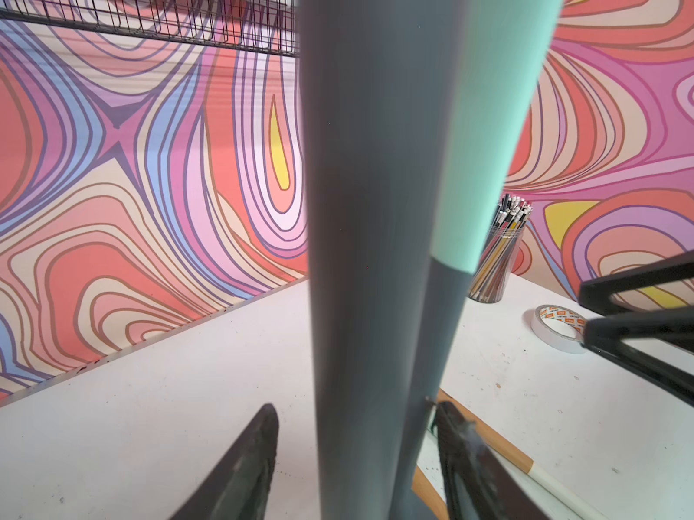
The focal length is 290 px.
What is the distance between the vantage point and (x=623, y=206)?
0.529 m

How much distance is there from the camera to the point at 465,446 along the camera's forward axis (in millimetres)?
73

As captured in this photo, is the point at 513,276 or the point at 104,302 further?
the point at 513,276

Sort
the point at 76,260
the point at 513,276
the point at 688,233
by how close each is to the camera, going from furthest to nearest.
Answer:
the point at 513,276
the point at 688,233
the point at 76,260

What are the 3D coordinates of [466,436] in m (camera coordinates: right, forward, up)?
(0.031, 0.075, -0.043)

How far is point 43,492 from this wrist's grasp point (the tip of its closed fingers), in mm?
395

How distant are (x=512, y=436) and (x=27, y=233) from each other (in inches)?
24.84

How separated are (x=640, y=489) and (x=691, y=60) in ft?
1.862

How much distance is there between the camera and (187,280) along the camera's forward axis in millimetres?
503

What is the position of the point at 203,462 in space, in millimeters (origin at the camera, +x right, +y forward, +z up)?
(-154, 322, -204)

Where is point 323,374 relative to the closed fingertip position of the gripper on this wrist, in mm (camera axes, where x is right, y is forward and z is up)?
(-8, -30, 25)

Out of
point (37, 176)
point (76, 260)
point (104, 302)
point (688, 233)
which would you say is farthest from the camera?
point (688, 233)

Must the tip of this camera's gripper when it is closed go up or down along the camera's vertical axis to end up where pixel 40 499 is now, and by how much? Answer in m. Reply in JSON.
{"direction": "down", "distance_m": 0.166}

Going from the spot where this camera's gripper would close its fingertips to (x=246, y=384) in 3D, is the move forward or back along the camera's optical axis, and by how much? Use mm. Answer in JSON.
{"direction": "forward", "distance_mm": 309}

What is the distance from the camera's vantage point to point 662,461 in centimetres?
32.9

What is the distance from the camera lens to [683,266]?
145 millimetres

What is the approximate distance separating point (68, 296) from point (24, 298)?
0.039m

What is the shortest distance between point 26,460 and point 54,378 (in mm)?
130

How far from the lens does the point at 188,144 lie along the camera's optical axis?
0.441 metres

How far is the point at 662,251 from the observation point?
1.661 ft

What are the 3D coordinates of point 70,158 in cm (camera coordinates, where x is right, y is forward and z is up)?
(-33.5, 36.4, 11.6)

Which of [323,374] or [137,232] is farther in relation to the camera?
[137,232]

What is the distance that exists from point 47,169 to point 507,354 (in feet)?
2.194

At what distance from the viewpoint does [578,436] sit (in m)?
0.353

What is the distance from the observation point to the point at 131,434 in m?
0.345

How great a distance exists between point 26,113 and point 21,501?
1.216ft
